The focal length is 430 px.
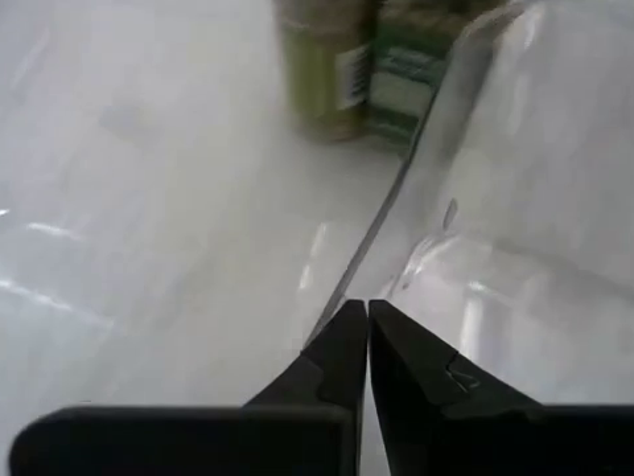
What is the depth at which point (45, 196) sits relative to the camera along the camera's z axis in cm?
21.8

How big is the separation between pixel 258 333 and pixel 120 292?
0.07m

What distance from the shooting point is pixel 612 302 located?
7.15 inches

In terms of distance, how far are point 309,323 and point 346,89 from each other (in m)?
0.10

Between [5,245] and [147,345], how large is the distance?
0.09 metres

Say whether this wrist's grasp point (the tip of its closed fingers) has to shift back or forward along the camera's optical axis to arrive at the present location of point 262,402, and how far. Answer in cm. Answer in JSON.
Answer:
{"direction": "back", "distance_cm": 5.1}

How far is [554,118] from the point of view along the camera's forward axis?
8.66 inches

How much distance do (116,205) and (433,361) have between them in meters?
0.19

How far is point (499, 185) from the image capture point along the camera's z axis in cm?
20.6

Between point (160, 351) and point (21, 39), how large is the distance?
21.7cm

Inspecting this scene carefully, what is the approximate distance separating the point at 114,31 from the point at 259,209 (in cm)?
15.5

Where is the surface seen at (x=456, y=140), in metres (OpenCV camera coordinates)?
(0.071, -0.050, 0.217)

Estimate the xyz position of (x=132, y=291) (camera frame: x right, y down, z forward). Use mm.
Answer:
(-84, 24, 196)

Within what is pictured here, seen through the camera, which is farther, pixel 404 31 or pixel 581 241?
pixel 581 241

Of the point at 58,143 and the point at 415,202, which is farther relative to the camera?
the point at 58,143

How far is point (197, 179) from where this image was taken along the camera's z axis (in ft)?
0.71

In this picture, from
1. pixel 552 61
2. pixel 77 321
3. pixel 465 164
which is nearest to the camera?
pixel 77 321

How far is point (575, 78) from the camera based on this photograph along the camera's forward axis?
0.751 ft

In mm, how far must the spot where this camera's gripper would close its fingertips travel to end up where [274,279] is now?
91

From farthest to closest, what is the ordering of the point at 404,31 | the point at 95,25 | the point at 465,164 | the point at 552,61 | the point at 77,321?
the point at 95,25
the point at 552,61
the point at 465,164
the point at 77,321
the point at 404,31

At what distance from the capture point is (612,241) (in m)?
0.19

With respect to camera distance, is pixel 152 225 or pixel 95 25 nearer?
pixel 152 225

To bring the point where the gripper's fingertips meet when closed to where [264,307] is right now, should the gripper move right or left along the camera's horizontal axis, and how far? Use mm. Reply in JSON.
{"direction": "left", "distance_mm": 36}

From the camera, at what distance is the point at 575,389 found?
16.9 centimetres

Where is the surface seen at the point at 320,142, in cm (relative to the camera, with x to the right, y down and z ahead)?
(0.2, -4.9, 22.1)

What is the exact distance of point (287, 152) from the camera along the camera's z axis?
220 mm

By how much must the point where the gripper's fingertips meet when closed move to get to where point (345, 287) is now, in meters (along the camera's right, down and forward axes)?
(0.000, 0.002, 0.082)
